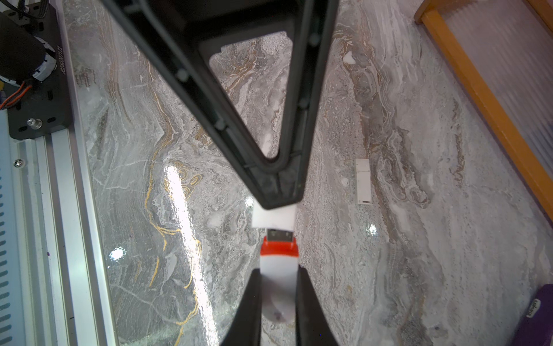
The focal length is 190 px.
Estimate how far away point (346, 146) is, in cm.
26.5
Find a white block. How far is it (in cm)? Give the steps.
Pixel: (361, 162)
Edges: (362, 159), (364, 204)
Size in the image = sqrt((364 - 362)**2 + (204 - 159)**2) = 45 px
Real size ~ 5.4 cm
Depth = focal length * real size / size in the image = 190 * 5.4 / 45 = 22.8 cm
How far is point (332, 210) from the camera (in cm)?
24.7
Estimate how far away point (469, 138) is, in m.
0.271
